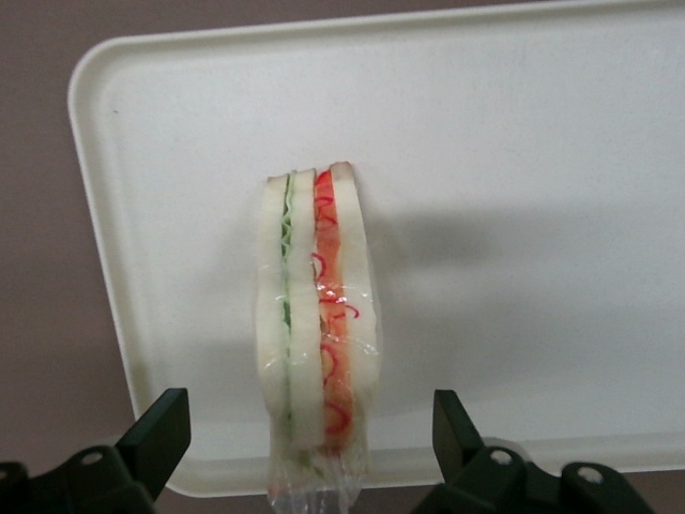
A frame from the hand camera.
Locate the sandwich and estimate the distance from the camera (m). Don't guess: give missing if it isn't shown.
(317, 321), 0.157 meters
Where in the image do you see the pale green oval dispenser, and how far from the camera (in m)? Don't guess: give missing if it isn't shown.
missing
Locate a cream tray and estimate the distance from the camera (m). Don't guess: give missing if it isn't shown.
(515, 194), 0.226 meters
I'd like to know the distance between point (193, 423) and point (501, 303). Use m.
The distance is about 0.203 meters.
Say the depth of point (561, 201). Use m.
It's roughly 0.227 meters from the lens.
